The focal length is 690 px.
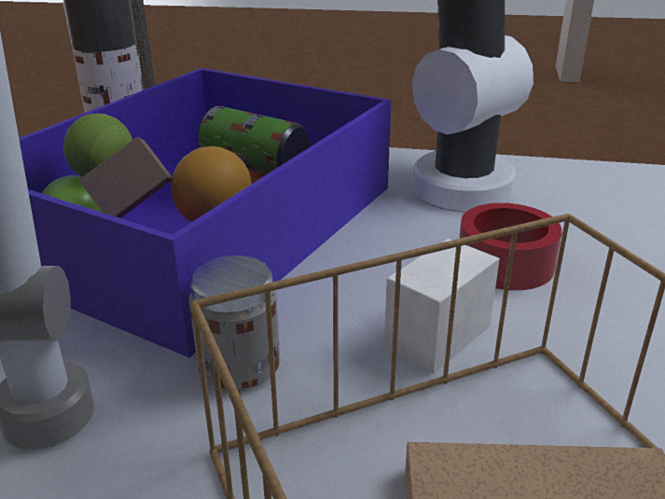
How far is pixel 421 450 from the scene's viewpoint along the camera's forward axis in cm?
47.6

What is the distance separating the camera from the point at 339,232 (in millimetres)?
802

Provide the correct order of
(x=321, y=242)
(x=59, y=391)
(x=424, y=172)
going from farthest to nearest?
(x=424, y=172), (x=321, y=242), (x=59, y=391)

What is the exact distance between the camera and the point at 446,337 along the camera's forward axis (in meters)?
0.580

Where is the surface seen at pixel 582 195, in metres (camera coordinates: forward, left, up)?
(0.883, -0.319, 0.069)

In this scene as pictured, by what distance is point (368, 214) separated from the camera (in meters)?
0.840

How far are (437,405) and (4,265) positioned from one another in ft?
1.117

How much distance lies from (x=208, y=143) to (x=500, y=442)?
0.483m

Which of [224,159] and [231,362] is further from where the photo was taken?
[224,159]

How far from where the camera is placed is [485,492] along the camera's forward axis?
44.5 cm

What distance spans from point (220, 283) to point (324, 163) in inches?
9.52

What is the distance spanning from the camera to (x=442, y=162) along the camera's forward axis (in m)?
0.854

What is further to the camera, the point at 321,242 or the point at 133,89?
the point at 133,89

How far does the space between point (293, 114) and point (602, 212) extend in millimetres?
413

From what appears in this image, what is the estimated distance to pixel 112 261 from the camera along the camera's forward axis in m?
0.601

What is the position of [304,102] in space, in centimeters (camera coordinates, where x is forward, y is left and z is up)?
(90.2, 3.7, 19.4)

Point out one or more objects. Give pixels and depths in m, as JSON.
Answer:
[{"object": "box", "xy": [126, 179], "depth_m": 0.666}, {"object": "jar", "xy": [237, 318], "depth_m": 0.530}, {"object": "can", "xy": [253, 137], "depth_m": 0.781}]

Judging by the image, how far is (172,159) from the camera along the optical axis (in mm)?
959
